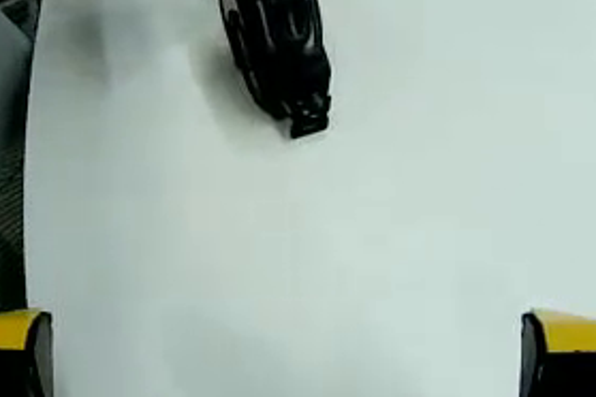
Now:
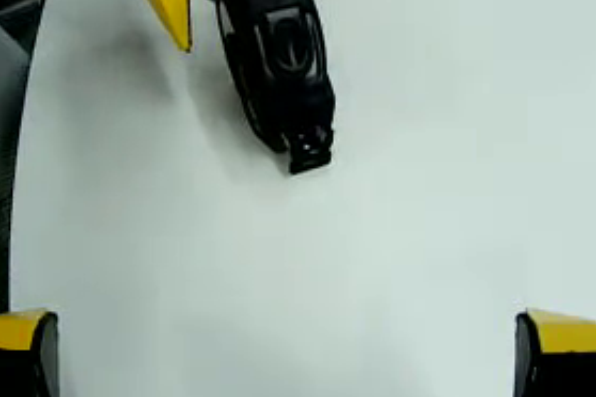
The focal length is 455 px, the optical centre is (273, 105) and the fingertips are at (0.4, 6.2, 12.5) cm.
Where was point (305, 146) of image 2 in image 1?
[305, 112]
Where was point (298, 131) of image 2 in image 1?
[297, 98]
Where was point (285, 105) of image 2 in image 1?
[285, 74]
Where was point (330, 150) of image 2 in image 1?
[327, 115]
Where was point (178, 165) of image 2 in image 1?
[182, 133]
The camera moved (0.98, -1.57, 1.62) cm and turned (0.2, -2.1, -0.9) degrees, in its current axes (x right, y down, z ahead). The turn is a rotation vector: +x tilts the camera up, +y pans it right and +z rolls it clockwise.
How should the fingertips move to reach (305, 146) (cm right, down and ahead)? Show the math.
Same point in image 1: (305, 112)
Lens distortion: small
Without the rotation = (305, 112) rotated by (-0.2, 2.1, 0.9) degrees = (322, 114)
Shift in y = 114 − 146 = -32 px
Pixels from centre = 114 − 105 = 9 px
Depth = (focal length × move down − pixels from centre × move ahead) ÷ shift = (455 × (-1.57) − 9 × 1.62) ÷ (-32) = (-714.35 − 14.58) ÷ (-32) = -728.93 ÷ (-32) = 22.8 cm
Right of the camera = (x − centre x) × depth ÷ focal length = (305 − 273) × 22.8 ÷ 455 = 1.6 cm
Down from the camera = (y − centre y) × depth ÷ focal length = (146 − 105) × 22.8 ÷ 455 = 2.1 cm
From the fingertips = (right, down, depth) − fingertips = (1.6, 2.1, 22.8) − (0.4, 6.2, 12.5) = (1.2, -4.1, 10.3) cm
Between the fingers? no
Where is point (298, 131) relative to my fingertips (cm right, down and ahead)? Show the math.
Same point in image 1: (297, 98)
Lens distortion: small
Without the rotation = (297, 98) rotated by (-0.2, 2.1, 0.9) degrees = (314, 100)
Shift in y = 100 − 131 = -31 px
Pixels from centre = 100 − 105 = -5 px
Depth = (focal length × move down − pixels from centre × move ahead) ÷ shift = (455 × (-1.57) − (-5) × 1.62) ÷ (-31) = (-714.35 − (-8.1)) ÷ (-31) = -706.25 ÷ (-31) = 22.8 cm
Right of the camera = (x − centre x) × depth ÷ focal length = (298 − 273) × 22.8 ÷ 455 = 1.3 cm
Down from the camera = (y − centre y) × depth ÷ focal length = (131 − 105) × 22.8 ÷ 455 = 1.3 cm
From the fingertips = (right, down, depth) − fingertips = (1.3, 1.3, 22.8) − (0.4, 6.2, 12.5) = (0.9, -4.9, 10.3) cm
Between the fingers? no
